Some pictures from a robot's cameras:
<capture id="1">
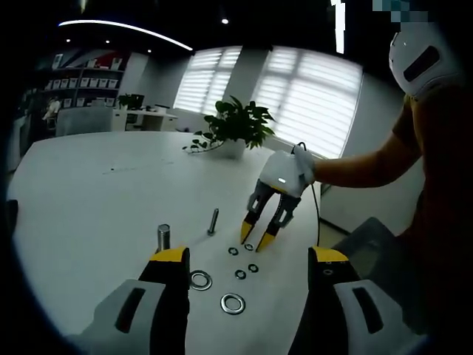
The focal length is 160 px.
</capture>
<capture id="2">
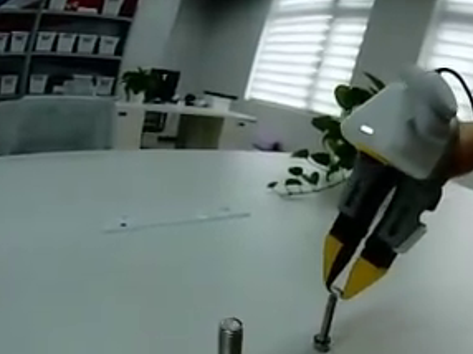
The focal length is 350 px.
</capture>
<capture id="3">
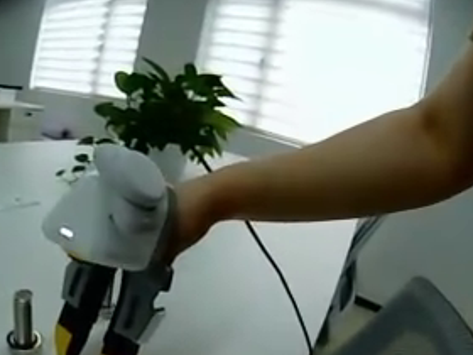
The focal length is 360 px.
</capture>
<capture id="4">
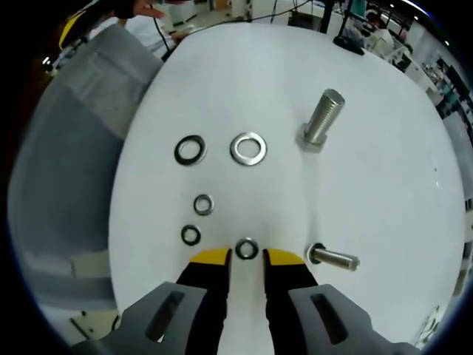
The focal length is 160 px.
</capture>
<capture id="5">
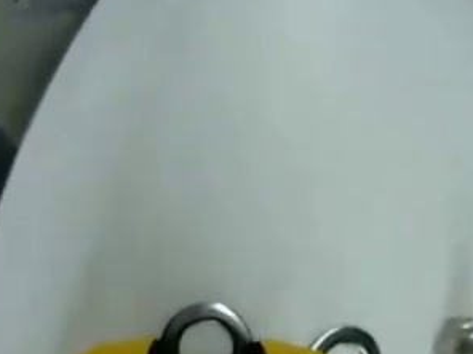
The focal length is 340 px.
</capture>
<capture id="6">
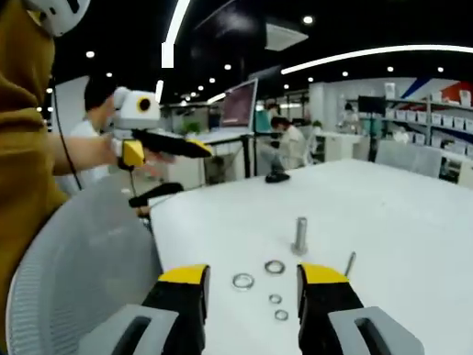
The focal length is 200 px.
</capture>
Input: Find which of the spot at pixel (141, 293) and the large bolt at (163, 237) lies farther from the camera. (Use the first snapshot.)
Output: That would be the large bolt at (163, 237).
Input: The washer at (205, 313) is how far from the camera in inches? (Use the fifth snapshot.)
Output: It's 4.8 inches away.
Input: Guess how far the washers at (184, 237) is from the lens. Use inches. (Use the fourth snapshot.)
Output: I'd estimate 5.0 inches.
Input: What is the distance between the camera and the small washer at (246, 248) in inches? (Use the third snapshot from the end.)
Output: About 4.8 inches from the camera.
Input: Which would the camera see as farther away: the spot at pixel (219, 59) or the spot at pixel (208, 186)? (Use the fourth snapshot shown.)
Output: That would be the spot at pixel (219, 59).
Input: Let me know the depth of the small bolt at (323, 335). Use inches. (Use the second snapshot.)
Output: Looks like 12.4 inches.
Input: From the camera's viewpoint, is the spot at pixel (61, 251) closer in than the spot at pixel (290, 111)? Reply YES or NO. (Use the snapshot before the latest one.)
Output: YES
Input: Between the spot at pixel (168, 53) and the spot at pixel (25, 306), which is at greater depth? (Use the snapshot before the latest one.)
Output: The spot at pixel (168, 53) is farther.
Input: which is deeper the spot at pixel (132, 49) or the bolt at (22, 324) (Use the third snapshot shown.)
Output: The farther one is the spot at pixel (132, 49).
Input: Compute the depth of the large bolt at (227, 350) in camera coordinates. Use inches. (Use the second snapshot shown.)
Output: I'd say 9.4 inches.
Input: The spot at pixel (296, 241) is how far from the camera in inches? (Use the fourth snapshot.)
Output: Estimated at 4.8 inches.
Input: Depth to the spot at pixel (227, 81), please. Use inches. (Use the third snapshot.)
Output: Somewhere near 109.4 inches.
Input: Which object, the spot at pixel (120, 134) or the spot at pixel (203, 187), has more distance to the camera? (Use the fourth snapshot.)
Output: The spot at pixel (120, 134) lies farther out.
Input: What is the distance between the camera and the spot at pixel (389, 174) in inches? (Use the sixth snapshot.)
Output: Somewhere near 30.6 inches.
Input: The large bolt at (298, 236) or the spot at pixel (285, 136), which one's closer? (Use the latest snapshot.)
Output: The large bolt at (298, 236) is closer to the camera.
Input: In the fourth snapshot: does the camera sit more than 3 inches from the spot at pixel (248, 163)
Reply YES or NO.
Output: YES
